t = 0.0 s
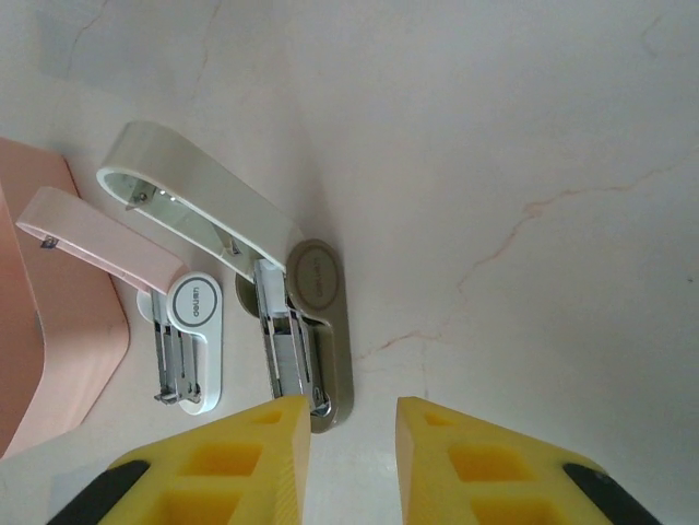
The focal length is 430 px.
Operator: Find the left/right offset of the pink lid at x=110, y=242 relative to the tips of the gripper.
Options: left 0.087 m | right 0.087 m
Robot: left 0.087 m
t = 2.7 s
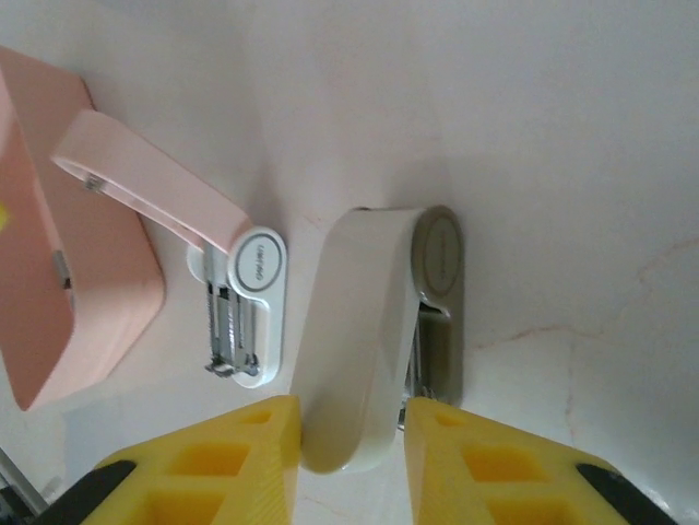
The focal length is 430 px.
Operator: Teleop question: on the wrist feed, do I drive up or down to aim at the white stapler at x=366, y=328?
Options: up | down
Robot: up
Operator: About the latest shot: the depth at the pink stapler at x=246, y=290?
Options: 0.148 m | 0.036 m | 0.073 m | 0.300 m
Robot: 0.148 m
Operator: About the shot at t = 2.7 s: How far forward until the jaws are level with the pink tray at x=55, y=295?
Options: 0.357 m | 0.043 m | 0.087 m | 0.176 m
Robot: 0.176 m
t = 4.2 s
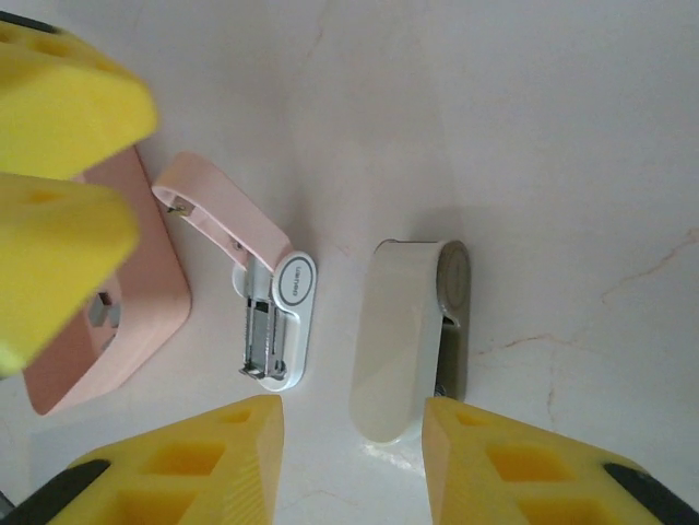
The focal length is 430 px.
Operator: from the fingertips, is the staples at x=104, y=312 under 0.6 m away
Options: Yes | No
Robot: Yes
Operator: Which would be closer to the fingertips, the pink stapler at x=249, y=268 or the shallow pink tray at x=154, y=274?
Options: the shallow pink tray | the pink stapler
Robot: the pink stapler
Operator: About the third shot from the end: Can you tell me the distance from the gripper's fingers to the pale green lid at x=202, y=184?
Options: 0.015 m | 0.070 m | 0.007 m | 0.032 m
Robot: 0.070 m
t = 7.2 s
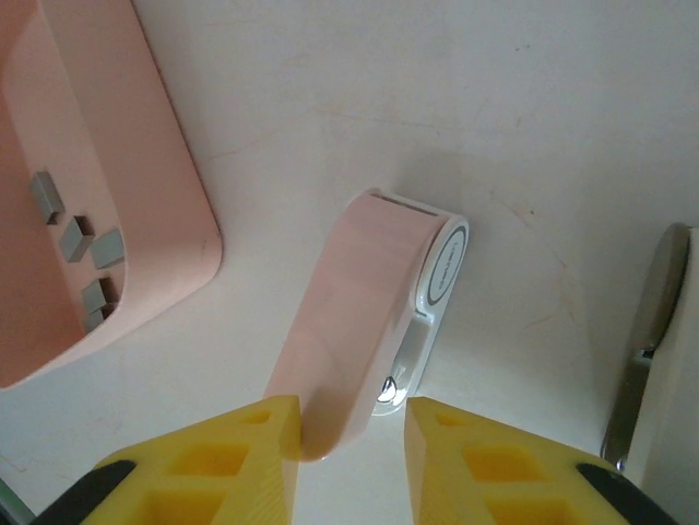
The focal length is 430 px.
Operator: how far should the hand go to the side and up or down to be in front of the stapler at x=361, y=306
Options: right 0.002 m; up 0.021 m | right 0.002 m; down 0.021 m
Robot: right 0.002 m; up 0.021 m
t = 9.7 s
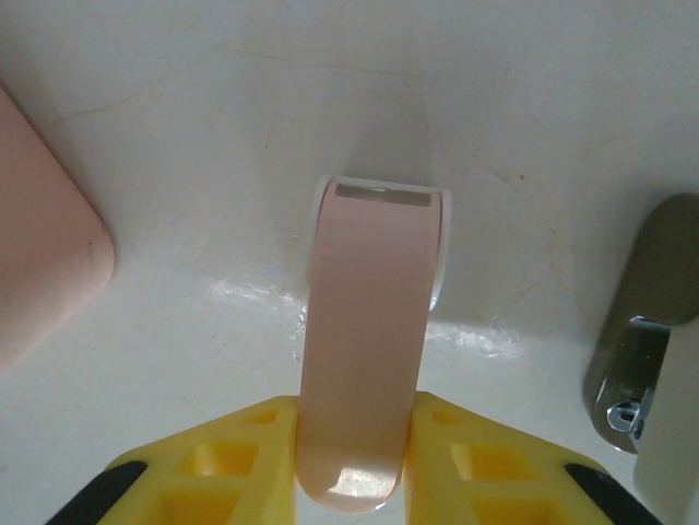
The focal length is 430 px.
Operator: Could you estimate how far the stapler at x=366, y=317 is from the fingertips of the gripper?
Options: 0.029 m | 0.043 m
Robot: 0.029 m
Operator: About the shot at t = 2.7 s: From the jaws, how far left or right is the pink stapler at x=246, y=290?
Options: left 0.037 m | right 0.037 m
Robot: left 0.037 m
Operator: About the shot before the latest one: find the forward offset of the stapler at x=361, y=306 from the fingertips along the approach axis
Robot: 0.011 m
